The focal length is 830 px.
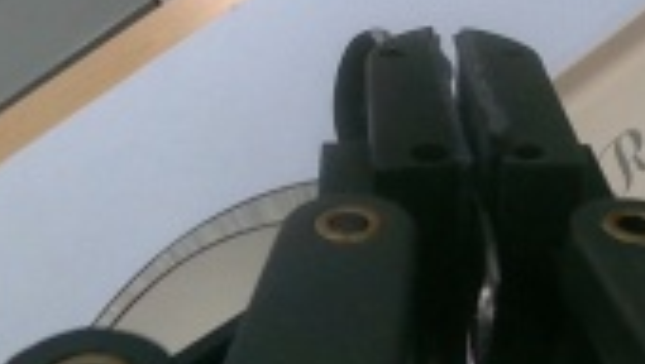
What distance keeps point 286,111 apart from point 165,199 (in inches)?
2.90

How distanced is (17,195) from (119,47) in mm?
155

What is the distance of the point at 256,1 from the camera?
0.50 metres

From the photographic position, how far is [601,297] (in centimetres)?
7.0

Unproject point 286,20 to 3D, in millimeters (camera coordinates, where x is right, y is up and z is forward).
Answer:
(-20, 94, 475)

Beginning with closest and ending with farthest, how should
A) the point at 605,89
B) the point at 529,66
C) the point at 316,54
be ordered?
the point at 529,66 < the point at 605,89 < the point at 316,54

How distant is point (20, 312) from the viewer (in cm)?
40.4

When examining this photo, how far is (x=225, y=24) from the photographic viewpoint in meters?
0.50

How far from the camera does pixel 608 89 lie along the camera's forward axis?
12.94 inches

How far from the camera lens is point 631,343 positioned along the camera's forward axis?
64 mm

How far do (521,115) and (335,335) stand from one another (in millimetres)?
42

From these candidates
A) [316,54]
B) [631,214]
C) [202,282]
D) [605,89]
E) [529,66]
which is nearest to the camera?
[631,214]

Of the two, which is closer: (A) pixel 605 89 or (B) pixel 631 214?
(B) pixel 631 214

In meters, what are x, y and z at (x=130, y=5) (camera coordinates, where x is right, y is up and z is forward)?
(-0.449, 0.419, 1.966)

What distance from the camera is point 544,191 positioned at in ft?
0.28

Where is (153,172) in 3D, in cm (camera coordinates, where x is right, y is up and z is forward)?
(-8.6, 0.6, 43.4)

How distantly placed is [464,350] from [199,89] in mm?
390

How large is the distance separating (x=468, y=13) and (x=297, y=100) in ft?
0.32

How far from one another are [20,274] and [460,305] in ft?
1.22

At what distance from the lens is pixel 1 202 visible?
47.5cm

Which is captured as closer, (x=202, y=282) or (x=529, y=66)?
(x=529, y=66)

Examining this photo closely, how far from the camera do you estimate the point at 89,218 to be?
1.413 ft
